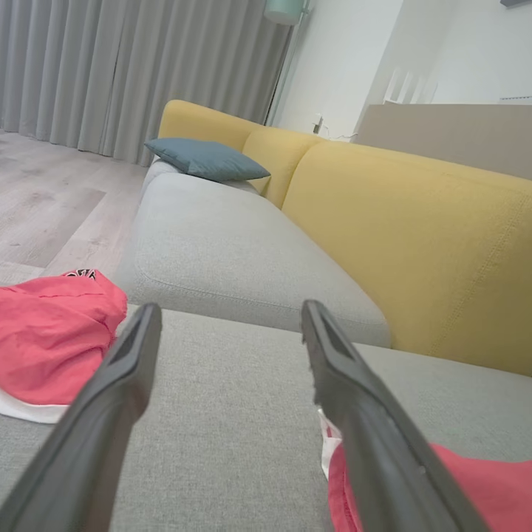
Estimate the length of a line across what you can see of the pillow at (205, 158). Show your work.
Real size ≈ 64.8 cm
Endpoints: (144, 143), (268, 175)
Size in the image = √((268 − 144)² + (175 − 143)²) = 128 px
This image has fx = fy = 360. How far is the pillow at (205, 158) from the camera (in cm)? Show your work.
Distance = focal length × real size / size in the image = 360 × 64.8 / 128 = 182.2 cm
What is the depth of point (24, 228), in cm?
145.3
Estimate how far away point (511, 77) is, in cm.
129.4
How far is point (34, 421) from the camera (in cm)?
25.5
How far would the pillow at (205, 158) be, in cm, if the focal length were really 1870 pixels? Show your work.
Distance = focal length × real size / size in the image = 1870 × 64.8 / 128 = 946.7 cm
